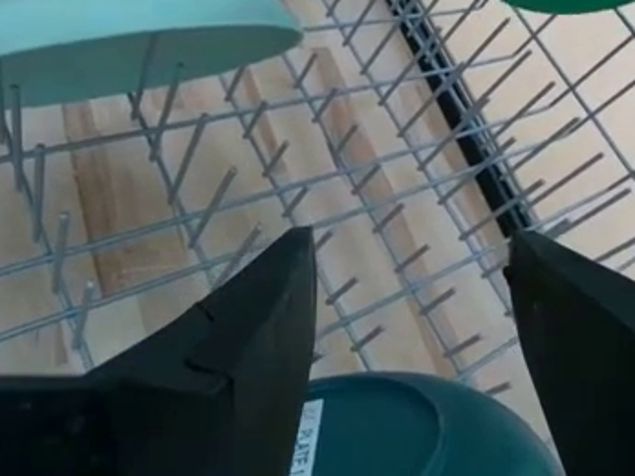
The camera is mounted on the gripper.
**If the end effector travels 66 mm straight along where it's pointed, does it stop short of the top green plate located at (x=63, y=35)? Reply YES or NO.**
YES

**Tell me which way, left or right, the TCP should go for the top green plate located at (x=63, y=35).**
left

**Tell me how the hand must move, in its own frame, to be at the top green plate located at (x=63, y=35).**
111 mm to the left / 24 mm up / 105 mm forward

